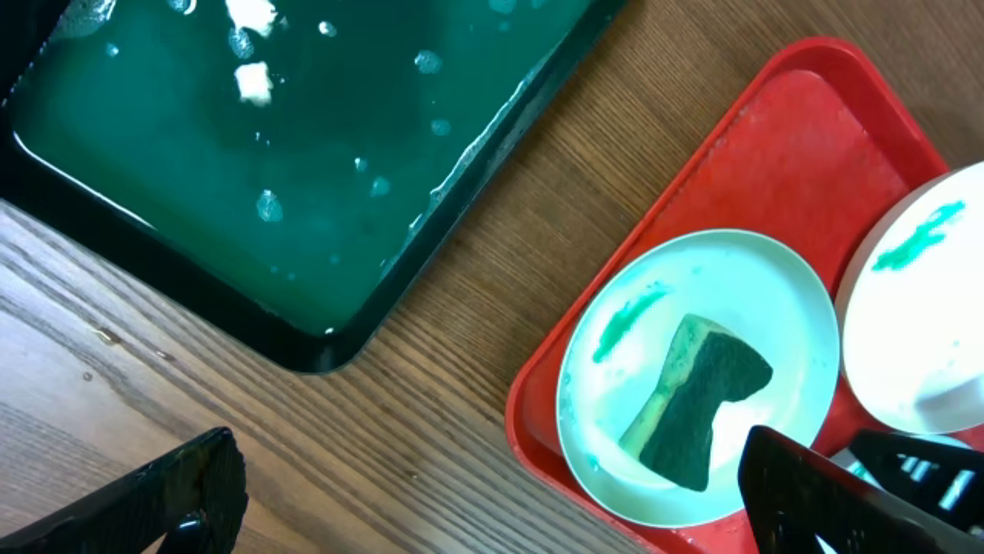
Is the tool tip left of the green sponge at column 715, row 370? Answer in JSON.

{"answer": true}

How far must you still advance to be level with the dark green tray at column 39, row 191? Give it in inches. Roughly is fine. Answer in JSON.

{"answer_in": 5}

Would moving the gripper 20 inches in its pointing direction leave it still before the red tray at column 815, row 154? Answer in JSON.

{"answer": false}

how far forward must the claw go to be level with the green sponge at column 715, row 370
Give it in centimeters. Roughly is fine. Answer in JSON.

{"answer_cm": 16}

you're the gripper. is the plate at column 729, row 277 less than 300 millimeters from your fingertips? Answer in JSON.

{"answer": true}

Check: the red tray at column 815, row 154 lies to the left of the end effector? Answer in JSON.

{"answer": false}

